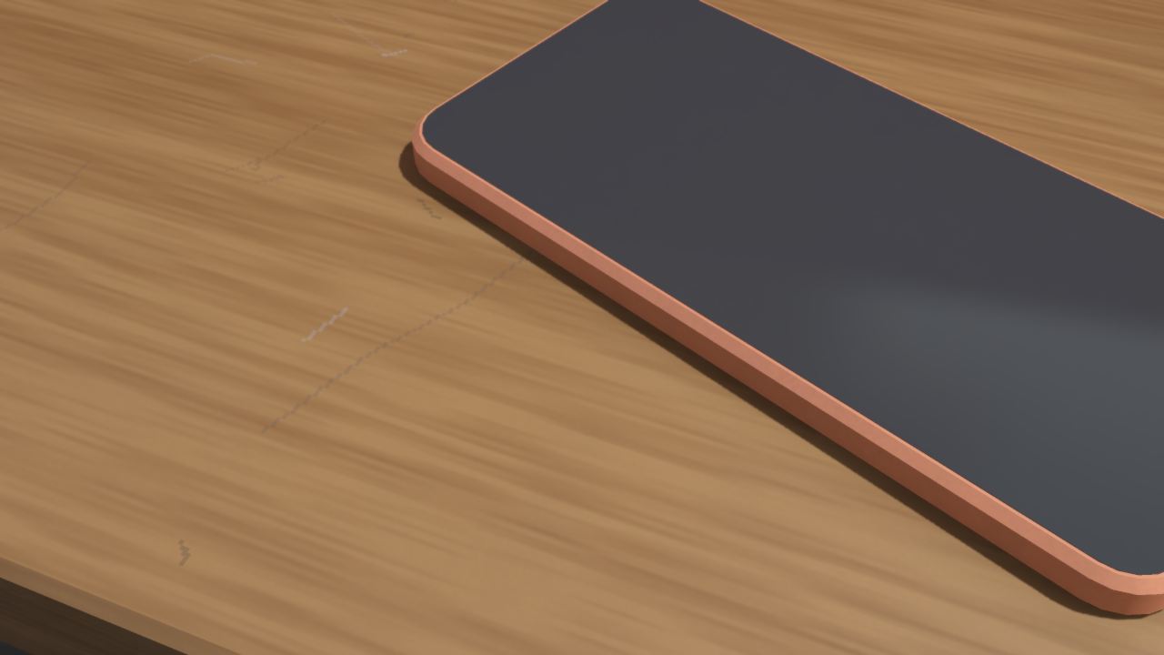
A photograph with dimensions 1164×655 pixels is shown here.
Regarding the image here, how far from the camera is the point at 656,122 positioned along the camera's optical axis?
230 millimetres

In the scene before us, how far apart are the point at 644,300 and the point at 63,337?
0.095m

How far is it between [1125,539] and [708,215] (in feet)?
0.271

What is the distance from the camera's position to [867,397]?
18.5cm

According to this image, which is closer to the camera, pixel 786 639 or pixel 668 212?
pixel 786 639

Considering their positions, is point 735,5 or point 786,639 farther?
point 735,5

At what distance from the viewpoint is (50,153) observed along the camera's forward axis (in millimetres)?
240

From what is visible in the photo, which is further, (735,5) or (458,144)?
(735,5)

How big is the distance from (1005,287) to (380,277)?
10.2cm

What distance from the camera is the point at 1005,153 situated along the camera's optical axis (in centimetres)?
22.2

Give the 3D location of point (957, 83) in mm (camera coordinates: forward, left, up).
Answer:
(250, -74, 48)

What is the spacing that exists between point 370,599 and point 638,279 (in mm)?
66

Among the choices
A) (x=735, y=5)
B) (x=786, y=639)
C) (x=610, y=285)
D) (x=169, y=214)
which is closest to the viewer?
(x=786, y=639)

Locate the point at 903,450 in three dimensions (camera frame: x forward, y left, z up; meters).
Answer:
(0.179, -0.046, -0.017)

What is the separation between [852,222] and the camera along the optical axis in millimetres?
211

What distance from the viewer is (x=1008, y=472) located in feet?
0.576

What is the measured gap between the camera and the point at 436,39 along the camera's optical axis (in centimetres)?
26.3

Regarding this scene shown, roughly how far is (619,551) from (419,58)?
0.409 feet

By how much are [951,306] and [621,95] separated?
7.5 cm

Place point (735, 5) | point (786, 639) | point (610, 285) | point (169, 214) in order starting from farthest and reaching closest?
1. point (735, 5)
2. point (169, 214)
3. point (610, 285)
4. point (786, 639)

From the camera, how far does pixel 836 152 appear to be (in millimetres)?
223

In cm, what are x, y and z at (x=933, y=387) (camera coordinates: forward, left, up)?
(18.6, -5.2, -0.9)

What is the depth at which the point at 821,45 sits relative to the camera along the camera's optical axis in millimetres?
259
